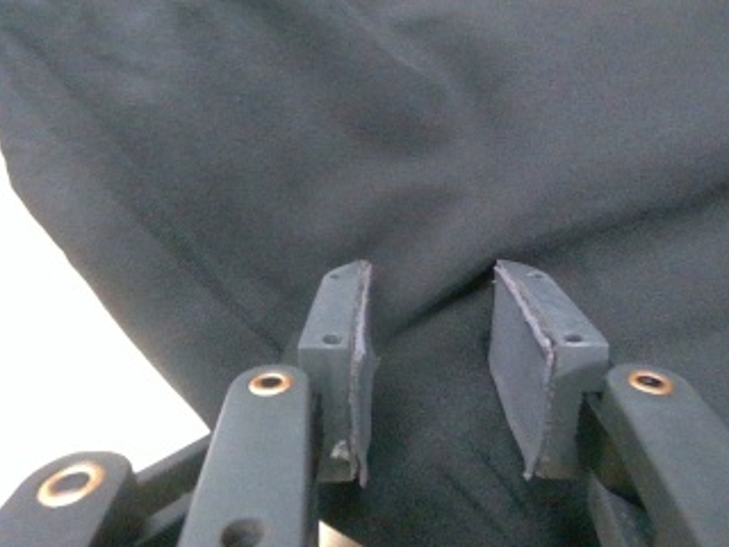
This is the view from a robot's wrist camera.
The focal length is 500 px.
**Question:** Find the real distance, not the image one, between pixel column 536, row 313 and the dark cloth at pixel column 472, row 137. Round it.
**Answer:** about 4 inches

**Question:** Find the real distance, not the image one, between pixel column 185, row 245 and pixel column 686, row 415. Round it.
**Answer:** about 5 inches

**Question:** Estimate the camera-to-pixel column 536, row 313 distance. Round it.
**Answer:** about 3 inches

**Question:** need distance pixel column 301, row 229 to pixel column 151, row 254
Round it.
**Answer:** about 2 inches

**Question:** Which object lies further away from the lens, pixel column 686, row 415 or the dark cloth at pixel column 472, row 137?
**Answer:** the dark cloth at pixel column 472, row 137

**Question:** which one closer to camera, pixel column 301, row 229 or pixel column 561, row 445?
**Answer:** pixel column 561, row 445

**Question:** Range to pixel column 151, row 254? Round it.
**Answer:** about 6 inches

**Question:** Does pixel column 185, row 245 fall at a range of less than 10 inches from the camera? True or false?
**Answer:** true

